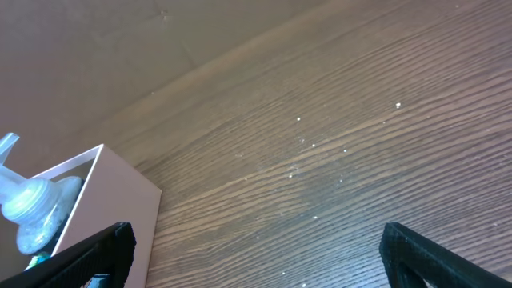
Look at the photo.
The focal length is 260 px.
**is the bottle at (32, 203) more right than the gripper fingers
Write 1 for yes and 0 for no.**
0

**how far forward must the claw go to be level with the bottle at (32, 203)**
about 0.113 m

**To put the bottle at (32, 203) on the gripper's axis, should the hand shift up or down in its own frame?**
down

